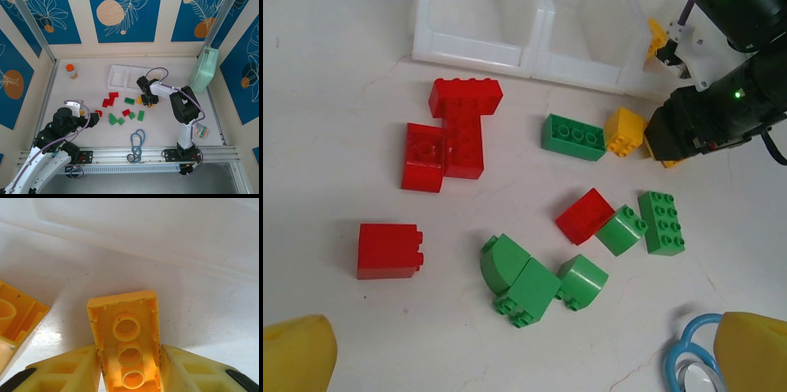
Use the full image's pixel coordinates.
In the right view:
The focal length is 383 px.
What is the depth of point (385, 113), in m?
0.340
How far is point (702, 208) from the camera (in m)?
0.445
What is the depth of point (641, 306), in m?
0.354
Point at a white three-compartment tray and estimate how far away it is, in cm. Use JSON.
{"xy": [479, 53], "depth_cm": 36.7}
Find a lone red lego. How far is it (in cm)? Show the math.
Position in the image: (388, 248)
Endpoints: (358, 251), (419, 251)
Size in pixels = 419 - 358 = 61 px
Physical size: about 4.0 cm
Depth = focal length * physical size / size in pixels = 383 * 4.0 / 61 = 25.1 cm
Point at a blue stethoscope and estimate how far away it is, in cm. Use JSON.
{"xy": [697, 367], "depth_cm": 34.7}
